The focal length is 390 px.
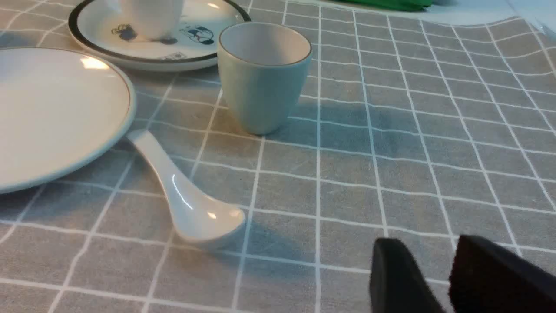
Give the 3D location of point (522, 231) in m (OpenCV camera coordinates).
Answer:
(0.185, 0.053, 0.309)

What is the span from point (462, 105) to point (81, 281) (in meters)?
0.393

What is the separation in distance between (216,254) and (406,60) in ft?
1.175

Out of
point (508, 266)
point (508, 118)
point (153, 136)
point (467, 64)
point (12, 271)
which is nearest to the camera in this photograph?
point (508, 266)

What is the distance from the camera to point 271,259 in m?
0.261

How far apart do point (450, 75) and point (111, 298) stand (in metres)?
0.429

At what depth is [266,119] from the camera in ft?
1.090

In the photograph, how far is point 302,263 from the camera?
0.262 meters

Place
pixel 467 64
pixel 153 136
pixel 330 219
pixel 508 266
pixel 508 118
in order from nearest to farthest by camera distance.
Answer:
pixel 508 266 < pixel 330 219 < pixel 153 136 < pixel 508 118 < pixel 467 64

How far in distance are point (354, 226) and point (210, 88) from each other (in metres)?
0.204

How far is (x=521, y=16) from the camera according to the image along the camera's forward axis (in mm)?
575

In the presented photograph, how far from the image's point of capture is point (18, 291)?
0.224 m

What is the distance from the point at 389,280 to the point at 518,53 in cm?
55.9

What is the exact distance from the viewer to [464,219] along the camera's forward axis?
0.310m

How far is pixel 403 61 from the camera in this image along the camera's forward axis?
490 mm

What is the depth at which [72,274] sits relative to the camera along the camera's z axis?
0.772 ft

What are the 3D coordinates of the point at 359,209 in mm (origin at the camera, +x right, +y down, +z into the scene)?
(57, 35, 304)

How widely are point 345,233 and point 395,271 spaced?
0.637ft

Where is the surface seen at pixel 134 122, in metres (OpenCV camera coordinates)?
(-0.131, -0.036, 0.340)

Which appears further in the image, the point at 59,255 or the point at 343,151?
the point at 343,151

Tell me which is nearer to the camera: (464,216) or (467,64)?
(464,216)

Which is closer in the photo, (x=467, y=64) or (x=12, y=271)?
(x=12, y=271)

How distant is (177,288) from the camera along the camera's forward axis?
238mm
